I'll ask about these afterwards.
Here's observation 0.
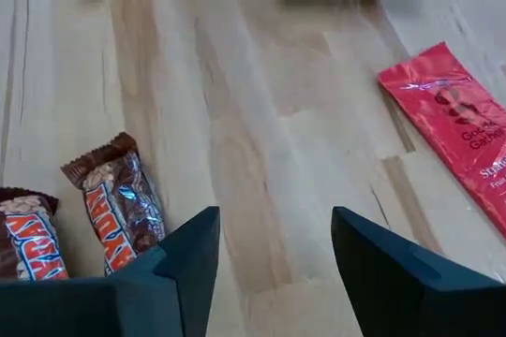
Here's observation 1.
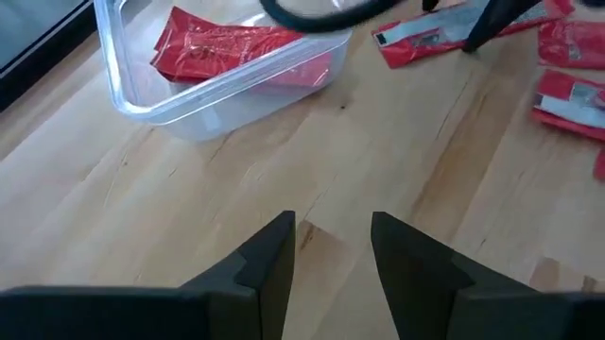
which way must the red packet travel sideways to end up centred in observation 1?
left

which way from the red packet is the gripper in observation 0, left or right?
left

